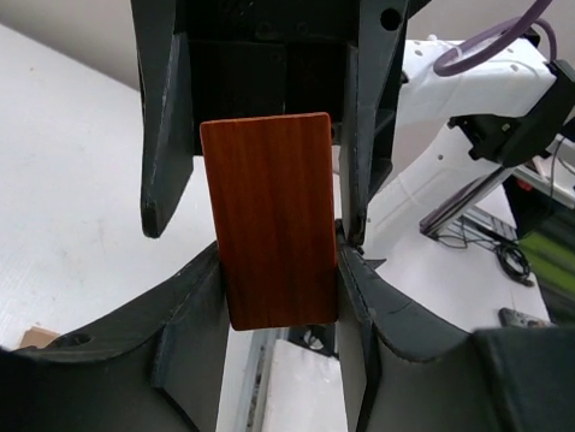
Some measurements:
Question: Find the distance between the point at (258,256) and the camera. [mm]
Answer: 126 mm.

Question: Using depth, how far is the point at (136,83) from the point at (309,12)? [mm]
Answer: Best guess: 736 mm.

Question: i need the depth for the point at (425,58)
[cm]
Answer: About 36.0 cm.

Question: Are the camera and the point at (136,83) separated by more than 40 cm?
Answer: yes

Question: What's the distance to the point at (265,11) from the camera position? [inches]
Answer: 7.3 in, roughly.

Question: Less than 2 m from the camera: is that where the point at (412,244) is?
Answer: yes

